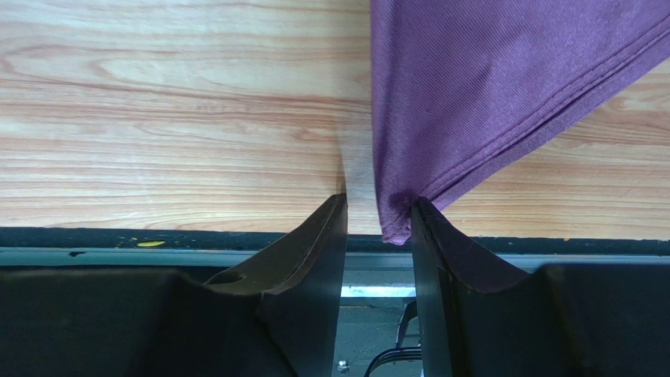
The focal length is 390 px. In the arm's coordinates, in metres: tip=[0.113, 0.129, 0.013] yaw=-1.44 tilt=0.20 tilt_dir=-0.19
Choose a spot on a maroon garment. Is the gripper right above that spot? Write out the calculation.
Maroon garment: pixel (521, 27)
Spot straight below the gripper: (377, 204)
Offset right in the picture ≈ 0.042 m
Offset up in the picture ≈ 0.067 m
Picture right, in the arm's axes = (cos(yaw), sin(yaw)) = (cos(-1.44), sin(-1.44)) = (0.130, -0.991)
Picture up, in the arm's axes = (-sin(yaw), cos(yaw)) = (0.991, 0.130)
Move = offset right · picture right + offset up · picture up = 0.042 · (0.130, -0.991) + 0.067 · (0.991, 0.130) = (0.072, -0.033) m
Goal = tip + move = (0.113, 0.129) + (0.072, -0.033) = (0.185, 0.096) m
Length of the move = √(0.072² + (-0.033)²) = 0.079 m
Lined up (within 0.02 m)? 0.079 ≥ 0.02, so no
